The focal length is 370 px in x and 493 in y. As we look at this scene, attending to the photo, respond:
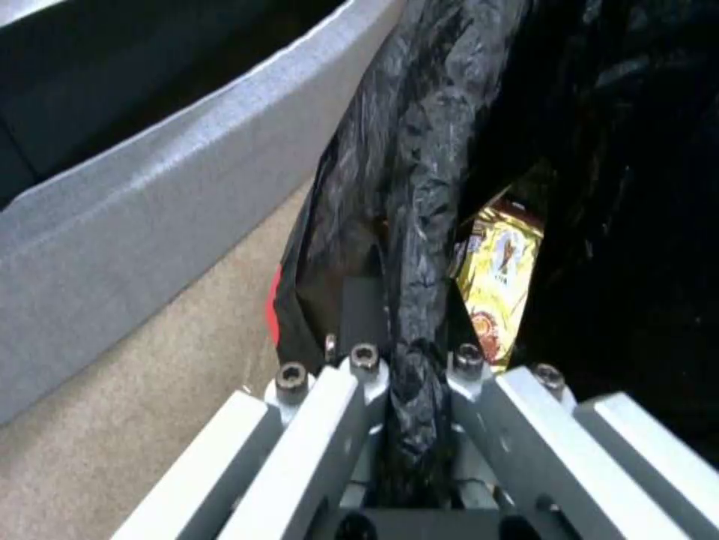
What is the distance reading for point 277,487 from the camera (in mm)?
64

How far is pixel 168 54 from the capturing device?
1.217ft

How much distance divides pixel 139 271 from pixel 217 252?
11.4 cm

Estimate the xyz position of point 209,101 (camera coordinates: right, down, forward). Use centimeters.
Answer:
(-17.6, -14.8, 42.7)

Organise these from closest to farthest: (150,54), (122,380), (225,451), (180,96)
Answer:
(225,451) < (150,54) < (180,96) < (122,380)

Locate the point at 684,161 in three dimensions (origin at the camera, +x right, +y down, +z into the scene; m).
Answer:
(0.161, -0.040, 0.180)

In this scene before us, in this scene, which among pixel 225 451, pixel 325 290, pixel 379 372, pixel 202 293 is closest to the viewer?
pixel 225 451

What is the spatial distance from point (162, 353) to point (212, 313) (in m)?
0.073

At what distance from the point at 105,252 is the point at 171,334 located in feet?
0.428

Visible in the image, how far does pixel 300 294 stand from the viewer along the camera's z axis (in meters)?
0.151

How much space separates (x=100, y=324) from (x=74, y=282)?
68 mm

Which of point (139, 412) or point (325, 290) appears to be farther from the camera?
point (139, 412)

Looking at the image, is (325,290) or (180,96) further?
(180,96)

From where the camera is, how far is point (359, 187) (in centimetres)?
12.6

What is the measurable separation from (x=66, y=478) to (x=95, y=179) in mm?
250

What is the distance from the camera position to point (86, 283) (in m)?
0.388

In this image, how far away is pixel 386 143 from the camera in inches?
4.58

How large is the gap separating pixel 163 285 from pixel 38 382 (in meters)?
0.149

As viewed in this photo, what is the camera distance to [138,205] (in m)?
0.387

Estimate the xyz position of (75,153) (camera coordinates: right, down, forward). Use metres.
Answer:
(-0.270, -0.083, 0.345)

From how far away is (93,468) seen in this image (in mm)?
407

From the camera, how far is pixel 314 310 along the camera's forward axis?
14.6 cm

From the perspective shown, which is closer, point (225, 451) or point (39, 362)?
point (225, 451)
